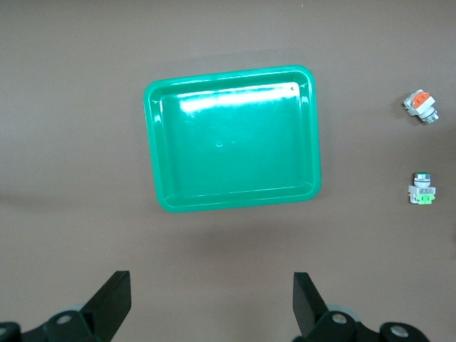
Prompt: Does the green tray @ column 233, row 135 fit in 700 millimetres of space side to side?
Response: Yes.

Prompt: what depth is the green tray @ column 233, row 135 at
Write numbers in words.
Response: Five hundred sixty-eight millimetres.

